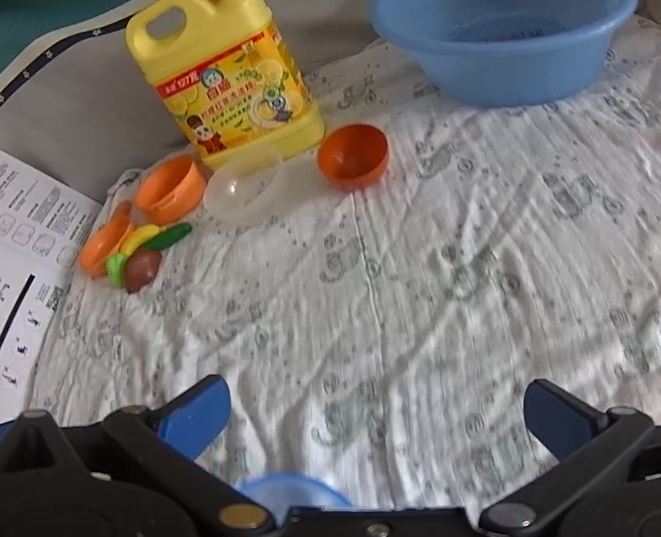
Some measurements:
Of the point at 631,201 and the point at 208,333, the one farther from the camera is the point at 208,333.
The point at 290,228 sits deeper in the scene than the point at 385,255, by 6.3 cm.
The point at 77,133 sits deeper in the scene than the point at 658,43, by 30.6 cm.
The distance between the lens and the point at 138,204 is 52.9 cm.
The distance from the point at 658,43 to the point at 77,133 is 84.8 cm.
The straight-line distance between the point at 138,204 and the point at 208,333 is 23.9 cm.
